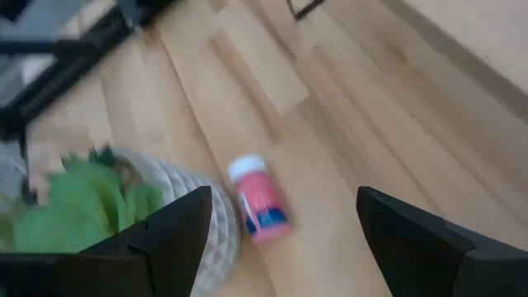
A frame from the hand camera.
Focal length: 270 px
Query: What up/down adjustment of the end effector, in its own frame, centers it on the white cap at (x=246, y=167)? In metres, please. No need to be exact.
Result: 0.05 m down
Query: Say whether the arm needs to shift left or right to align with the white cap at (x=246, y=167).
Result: left
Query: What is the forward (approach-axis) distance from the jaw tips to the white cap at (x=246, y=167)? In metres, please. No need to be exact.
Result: 0.14 m
